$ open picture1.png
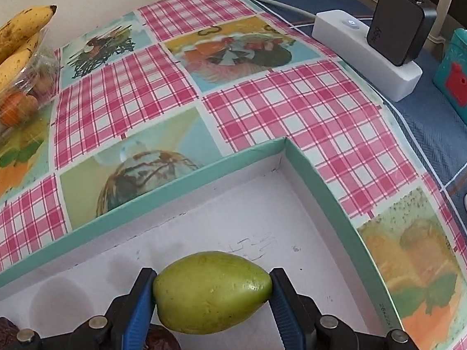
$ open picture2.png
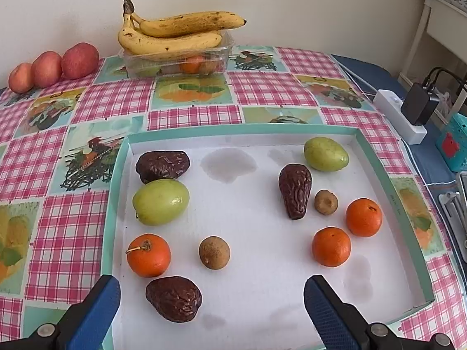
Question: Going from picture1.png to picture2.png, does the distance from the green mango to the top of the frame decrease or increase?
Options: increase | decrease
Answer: decrease

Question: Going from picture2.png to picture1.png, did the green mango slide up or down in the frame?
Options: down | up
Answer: down

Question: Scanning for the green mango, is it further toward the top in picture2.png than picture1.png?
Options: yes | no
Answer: yes

